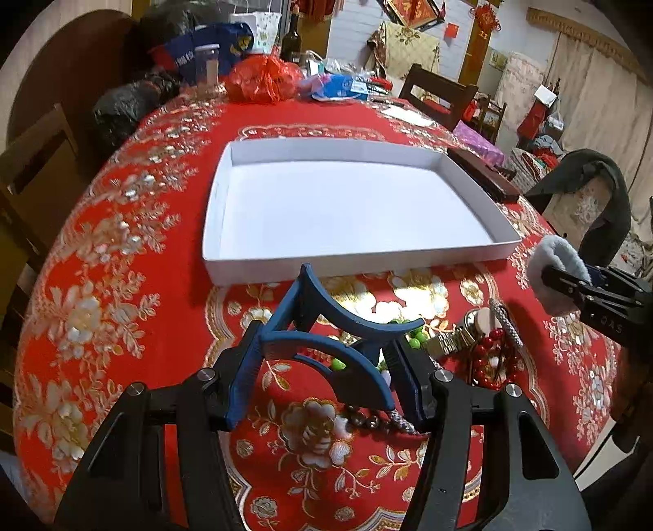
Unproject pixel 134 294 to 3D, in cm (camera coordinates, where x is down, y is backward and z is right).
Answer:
(2.3, -17.3, -16.4)

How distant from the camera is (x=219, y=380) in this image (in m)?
0.070

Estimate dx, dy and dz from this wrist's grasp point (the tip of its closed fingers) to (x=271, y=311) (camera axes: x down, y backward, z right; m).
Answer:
(-0.003, -0.053, -0.038)

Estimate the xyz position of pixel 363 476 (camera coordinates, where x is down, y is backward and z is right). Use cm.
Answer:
(13.0, -11.5, 2.5)

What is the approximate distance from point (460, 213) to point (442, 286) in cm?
14.6

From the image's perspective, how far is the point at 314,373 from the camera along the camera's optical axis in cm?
15.8

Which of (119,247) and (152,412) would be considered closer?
(152,412)

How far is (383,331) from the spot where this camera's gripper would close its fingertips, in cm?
4.5

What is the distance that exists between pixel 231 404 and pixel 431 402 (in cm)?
6.0

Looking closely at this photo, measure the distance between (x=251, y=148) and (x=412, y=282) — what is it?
0.257 m

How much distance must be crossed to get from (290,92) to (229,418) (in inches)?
28.10

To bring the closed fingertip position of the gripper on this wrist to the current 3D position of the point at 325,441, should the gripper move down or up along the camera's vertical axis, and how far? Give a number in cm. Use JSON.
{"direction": "down", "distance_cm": 7.3}

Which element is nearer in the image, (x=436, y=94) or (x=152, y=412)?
(x=152, y=412)

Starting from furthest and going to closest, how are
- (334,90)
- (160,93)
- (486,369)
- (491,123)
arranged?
(491,123) > (160,93) > (334,90) > (486,369)

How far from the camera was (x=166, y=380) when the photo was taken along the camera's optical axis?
0.137 meters

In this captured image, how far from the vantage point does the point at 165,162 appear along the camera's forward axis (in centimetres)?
31.1

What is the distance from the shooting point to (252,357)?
3.47 inches

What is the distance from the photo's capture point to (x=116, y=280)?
6.96 inches

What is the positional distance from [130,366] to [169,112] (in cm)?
67.2

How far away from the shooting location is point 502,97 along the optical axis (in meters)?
2.126

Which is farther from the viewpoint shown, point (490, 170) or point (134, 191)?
point (490, 170)

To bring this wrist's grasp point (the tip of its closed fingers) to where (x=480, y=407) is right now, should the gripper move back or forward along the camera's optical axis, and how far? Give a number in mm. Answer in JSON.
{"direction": "back", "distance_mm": 71}

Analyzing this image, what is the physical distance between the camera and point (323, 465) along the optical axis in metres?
0.119

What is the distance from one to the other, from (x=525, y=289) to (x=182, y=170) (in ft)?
1.566

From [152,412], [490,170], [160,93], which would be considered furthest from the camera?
[160,93]

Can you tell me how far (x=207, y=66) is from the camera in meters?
0.503

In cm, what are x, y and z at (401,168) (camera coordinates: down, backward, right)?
(-15.4, -35.5, 12.2)
